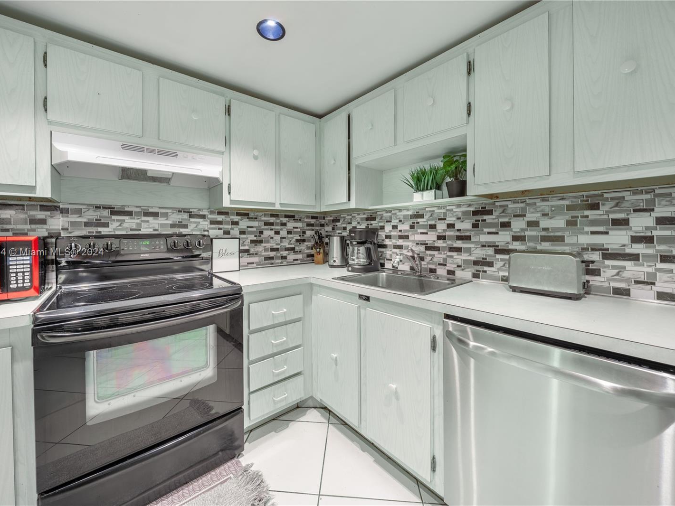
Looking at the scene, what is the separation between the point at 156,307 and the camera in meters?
1.27

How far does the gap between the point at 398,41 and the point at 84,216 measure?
7.01 ft

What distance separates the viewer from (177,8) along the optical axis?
4.31ft

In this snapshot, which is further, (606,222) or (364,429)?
(364,429)

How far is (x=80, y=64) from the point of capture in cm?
144

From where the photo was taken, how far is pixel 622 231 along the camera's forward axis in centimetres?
131

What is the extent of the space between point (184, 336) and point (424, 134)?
1.75 metres

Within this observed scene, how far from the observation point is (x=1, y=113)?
1267 millimetres

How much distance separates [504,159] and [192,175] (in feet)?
5.90

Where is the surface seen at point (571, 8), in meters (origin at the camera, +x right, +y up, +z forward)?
(0.96, 1.01, 1.17)

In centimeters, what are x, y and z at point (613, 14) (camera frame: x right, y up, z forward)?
(104, 91, 107)

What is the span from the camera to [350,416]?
5.60 feet

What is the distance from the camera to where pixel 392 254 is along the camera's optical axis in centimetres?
226

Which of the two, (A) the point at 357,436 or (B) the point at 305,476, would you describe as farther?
(A) the point at 357,436

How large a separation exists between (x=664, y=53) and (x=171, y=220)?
2.57m

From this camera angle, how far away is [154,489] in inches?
51.3

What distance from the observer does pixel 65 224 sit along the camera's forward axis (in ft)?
5.30

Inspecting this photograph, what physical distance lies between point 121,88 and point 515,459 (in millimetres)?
2588

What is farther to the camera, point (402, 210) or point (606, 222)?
point (402, 210)

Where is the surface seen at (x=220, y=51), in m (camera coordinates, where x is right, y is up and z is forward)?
(-0.70, 1.20, 1.64)

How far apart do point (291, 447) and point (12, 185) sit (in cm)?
201
